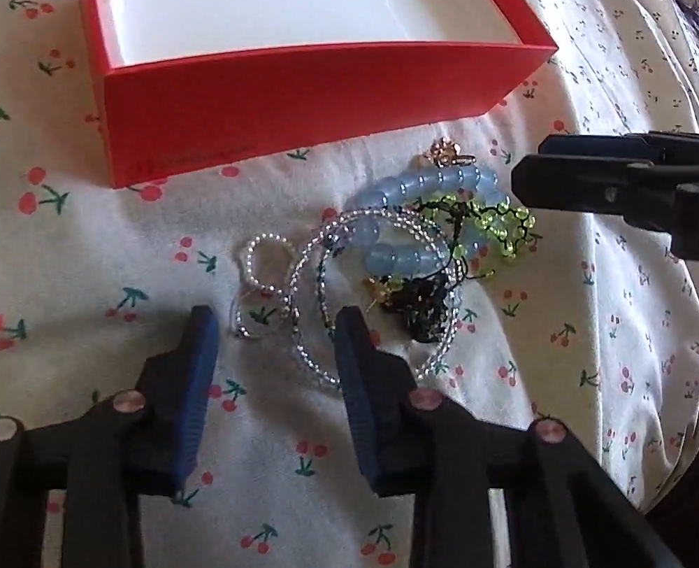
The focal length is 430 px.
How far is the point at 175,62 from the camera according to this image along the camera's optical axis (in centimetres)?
7.5

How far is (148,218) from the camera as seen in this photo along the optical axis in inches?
4.69

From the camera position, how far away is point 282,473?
12.4cm

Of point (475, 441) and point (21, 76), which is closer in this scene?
point (475, 441)

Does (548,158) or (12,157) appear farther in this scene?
(548,158)

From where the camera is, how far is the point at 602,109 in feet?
0.897

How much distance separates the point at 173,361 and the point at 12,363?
51 millimetres

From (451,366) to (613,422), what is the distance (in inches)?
4.83

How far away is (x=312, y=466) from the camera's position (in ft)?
0.425

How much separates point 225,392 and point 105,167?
79 mm

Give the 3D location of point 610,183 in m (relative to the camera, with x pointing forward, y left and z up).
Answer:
(0.118, -0.086, 0.028)

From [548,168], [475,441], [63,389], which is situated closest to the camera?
[475,441]

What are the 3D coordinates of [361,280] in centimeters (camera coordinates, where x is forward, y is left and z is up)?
(15.1, -0.4, 0.1)

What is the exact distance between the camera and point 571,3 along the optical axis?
1.042ft

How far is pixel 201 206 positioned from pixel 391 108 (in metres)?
0.077

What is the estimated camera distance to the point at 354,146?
0.159 meters

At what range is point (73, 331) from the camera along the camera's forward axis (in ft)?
0.329
